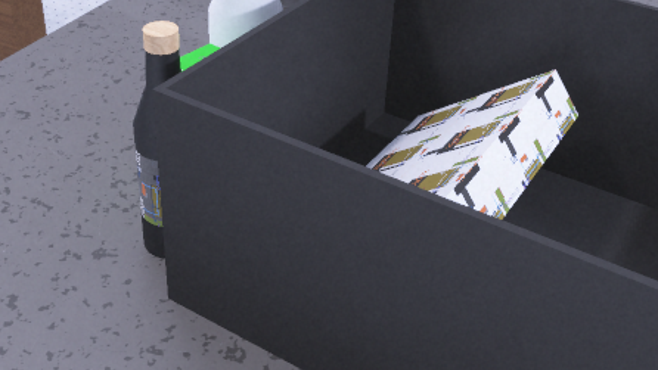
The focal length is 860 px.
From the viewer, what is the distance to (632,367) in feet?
1.76

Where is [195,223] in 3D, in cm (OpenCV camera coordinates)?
(-11.0, 3.1, 70.6)

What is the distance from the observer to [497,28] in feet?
2.99

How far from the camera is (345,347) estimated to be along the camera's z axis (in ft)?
2.23

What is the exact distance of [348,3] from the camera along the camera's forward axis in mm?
868

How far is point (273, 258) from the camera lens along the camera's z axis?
0.67 m

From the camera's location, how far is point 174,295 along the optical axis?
30.54 inches

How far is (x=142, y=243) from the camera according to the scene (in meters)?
0.84

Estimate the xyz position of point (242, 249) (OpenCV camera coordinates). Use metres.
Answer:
(-0.069, 0.051, 0.690)

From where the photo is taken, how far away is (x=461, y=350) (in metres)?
0.61

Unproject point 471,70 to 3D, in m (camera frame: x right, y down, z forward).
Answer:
(0.160, -0.129, 0.954)

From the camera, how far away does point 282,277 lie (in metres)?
0.68
